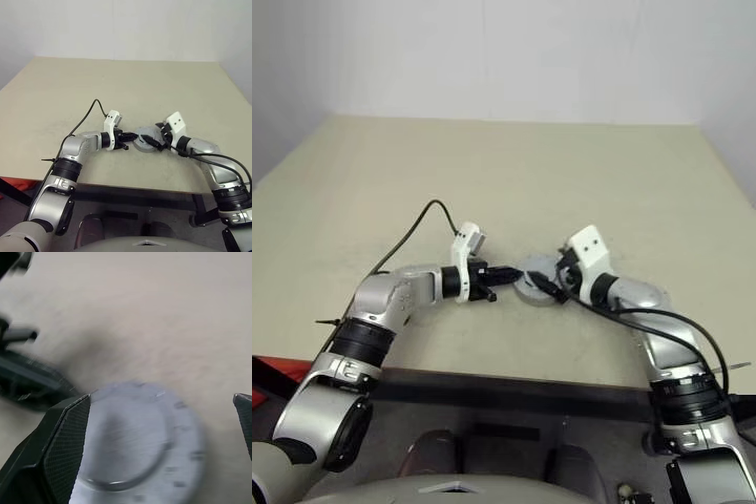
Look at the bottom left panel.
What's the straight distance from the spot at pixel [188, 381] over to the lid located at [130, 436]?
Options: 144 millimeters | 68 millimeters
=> 68 millimeters
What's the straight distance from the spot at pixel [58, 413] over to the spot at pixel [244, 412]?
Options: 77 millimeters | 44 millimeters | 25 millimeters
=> 77 millimeters
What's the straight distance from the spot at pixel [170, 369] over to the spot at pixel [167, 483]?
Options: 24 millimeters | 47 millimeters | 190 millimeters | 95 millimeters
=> 95 millimeters
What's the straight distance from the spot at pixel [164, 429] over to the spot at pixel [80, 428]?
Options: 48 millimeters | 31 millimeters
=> 48 millimeters
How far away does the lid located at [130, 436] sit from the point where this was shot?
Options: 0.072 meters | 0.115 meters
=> 0.115 meters
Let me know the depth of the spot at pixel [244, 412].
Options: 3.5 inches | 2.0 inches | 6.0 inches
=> 3.5 inches
